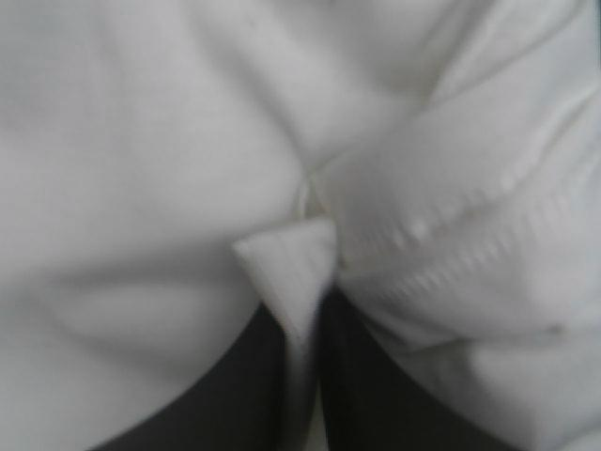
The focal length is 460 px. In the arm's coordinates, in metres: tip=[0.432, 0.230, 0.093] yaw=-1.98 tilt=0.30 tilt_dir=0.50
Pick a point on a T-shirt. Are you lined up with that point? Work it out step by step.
T-shirt: at (141, 160)
Going straight down, the gripper lands at: (304, 325)
Offset right in the picture ≈ -0.043 m
Offset up in the picture ≈ 0.042 m
Picture right, in the arm's axes = (cos(yaw), sin(yaw)) = (cos(-1.98), sin(-1.98)) = (-0.398, -0.917)
Picture up, in the arm's axes = (-sin(yaw), cos(yaw)) = (0.917, -0.398)
Move = offset right × picture right + offset up × picture up = -0.043 × (-0.398, -0.917) + 0.042 × (0.917, -0.398) = (0.056, 0.023) m
Target = tip + move = (0.432, 0.230) + (0.056, 0.023) = (0.488, 0.253) m
Distance to move = √(0.056² + 0.023²) = 0.061 m
Lined up (within 0.02 m)? 0.061 ≥ 0.02, so no
